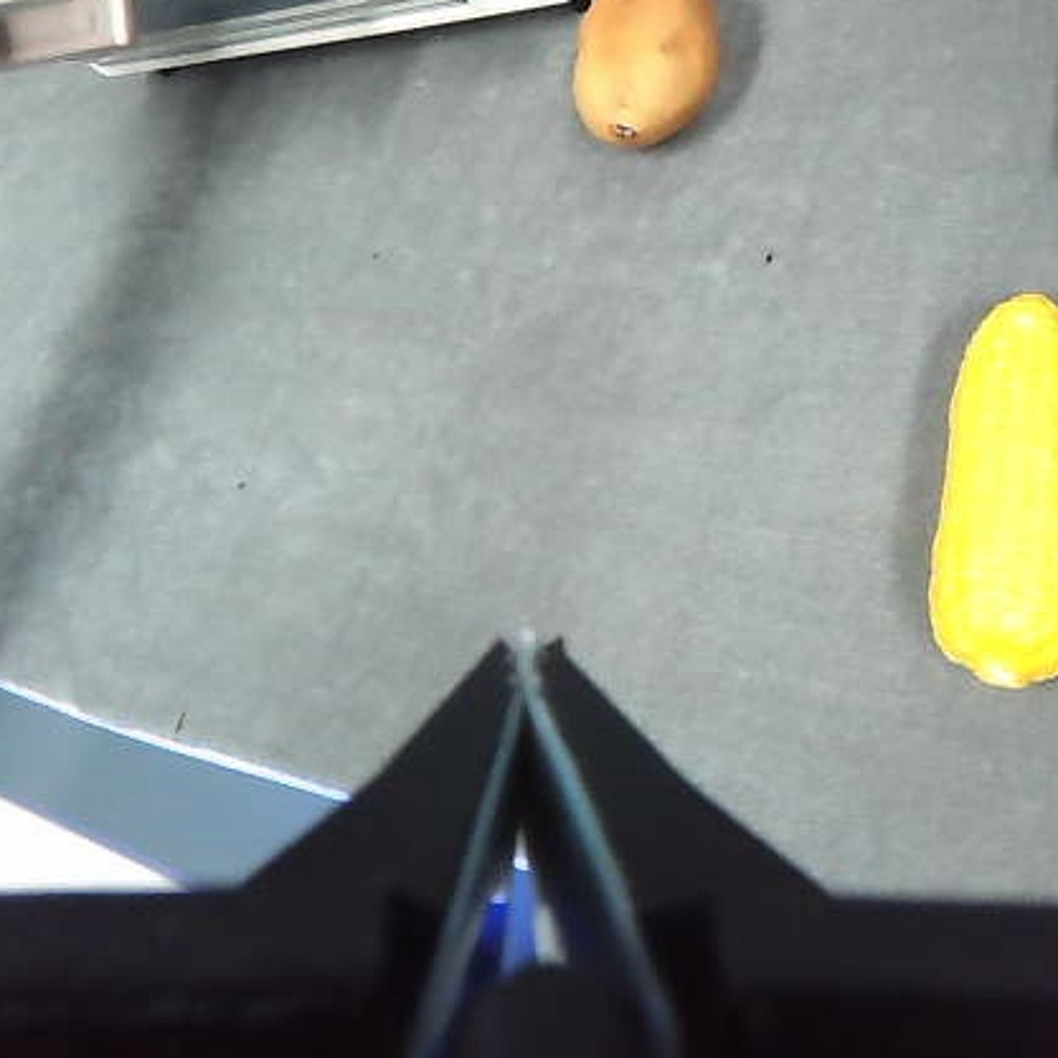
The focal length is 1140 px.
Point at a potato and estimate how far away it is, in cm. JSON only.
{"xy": [648, 36], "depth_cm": 48.6}
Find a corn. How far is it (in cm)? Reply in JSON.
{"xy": [1008, 594], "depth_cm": 34.0}
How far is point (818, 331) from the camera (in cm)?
45.0
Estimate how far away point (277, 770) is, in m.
0.48
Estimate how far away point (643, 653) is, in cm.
42.8
